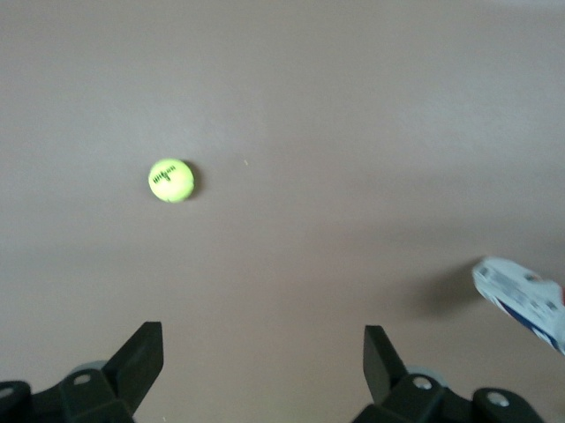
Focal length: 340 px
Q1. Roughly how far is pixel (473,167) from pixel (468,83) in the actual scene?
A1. About 138 mm

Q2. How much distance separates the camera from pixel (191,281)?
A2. About 622 mm

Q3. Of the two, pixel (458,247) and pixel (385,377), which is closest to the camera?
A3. Pixel (385,377)

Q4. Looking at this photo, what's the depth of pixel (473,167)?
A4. About 572 mm

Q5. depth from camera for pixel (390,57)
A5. About 547 mm

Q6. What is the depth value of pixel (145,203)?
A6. About 600 mm

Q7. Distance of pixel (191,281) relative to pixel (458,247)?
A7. About 479 mm

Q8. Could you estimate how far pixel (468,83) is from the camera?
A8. About 550 mm

